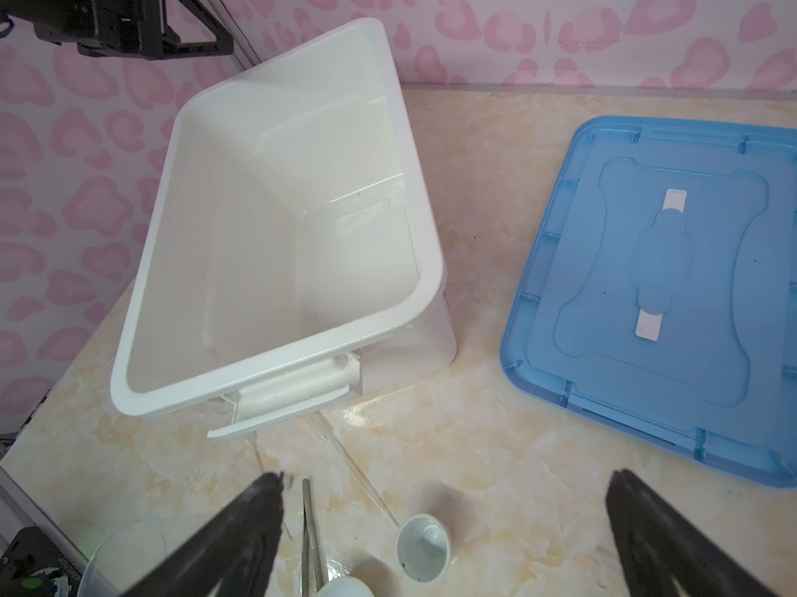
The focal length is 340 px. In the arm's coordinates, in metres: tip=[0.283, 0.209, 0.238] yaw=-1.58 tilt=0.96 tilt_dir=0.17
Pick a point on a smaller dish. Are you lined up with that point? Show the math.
Smaller dish: pixel (423, 547)
Spot straight below the gripper: (509, 484)
Error right in the image ≈ -0.076 m
Error up in the image ≈ -0.044 m
Image right, in the arm's axes = (cos(yaw), sin(yaw)) = (cos(-1.58), sin(-1.58)) = (-0.009, -1.000)
Image up, in the arm's axes = (-sin(yaw), cos(yaw)) = (1.000, -0.009)
Move = error right * image right + error up * image up = -0.076 * (-0.009, -1.000) + (-0.044) * (1.000, -0.009) = (-0.043, 0.076) m
Goal = tip + move = (0.283, 0.209) + (-0.043, 0.076) = (0.240, 0.285) m
Length of the move = sqrt((-0.043)^2 + 0.076^2) = 0.087 m
Lined up (within 0.02 m)? 0.087 >= 0.02, so no
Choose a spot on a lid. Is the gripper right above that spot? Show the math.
Lid: pixel (693, 259)
Spot straight below the gripper: (509, 484)
Error right in the image ≈ 0.195 m
Error up in the image ≈ 0.180 m
Image right, in the arm's axes = (cos(yaw), sin(yaw)) = (cos(-1.58), sin(-1.58)) = (-0.009, -1.000)
Image up, in the arm's axes = (-sin(yaw), cos(yaw)) = (1.000, -0.009)
Move = error right * image right + error up * image up = 0.195 * (-0.009, -1.000) + 0.180 * (1.000, -0.009) = (0.178, -0.197) m
Goal = tip + move = (0.283, 0.209) + (0.178, -0.197) = (0.461, 0.012) m
Length of the move = sqrt(0.178^2 + (-0.197)^2) = 0.266 m
Lined up (within 0.02 m)? 0.266 >= 0.02, so no
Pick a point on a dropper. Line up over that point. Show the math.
Dropper: pixel (362, 480)
Spot straight below the gripper: (509, 484)
Error right in the image ≈ -0.140 m
Error up in the image ≈ 0.004 m
Image right, in the arm's axes = (cos(yaw), sin(yaw)) = (cos(-1.58), sin(-1.58)) = (-0.009, -1.000)
Image up, in the arm's axes = (-sin(yaw), cos(yaw)) = (1.000, -0.009)
Move = error right * image right + error up * image up = -0.140 * (-0.009, -1.000) + 0.004 * (1.000, -0.009) = (0.005, 0.140) m
Goal = tip + move = (0.283, 0.209) + (0.005, 0.140) = (0.288, 0.349) m
Length of the move = sqrt(0.005^2 + 0.140^2) = 0.140 m
Lined up already (within 0.02 m)? 0.140 >= 0.02, so no
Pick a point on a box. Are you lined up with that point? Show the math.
Box: pixel (288, 356)
Spot straight below the gripper: (509, 484)
Error right in the image ≈ -0.118 m
Error up in the image ≈ 0.069 m
Image right, in the arm's axes = (cos(yaw), sin(yaw)) = (cos(-1.58), sin(-1.58)) = (-0.009, -1.000)
Image up, in the arm's axes = (-sin(yaw), cos(yaw)) = (1.000, -0.009)
Move = error right * image right + error up * image up = -0.118 * (-0.009, -1.000) + 0.069 * (1.000, -0.009) = (0.070, 0.117) m
Goal = tip + move = (0.283, 0.209) + (0.070, 0.117) = (0.353, 0.326) m
Length of the move = sqrt(0.070^2 + 0.117^2) = 0.136 m
Lined up (within 0.02 m)? 0.136 >= 0.02, so no
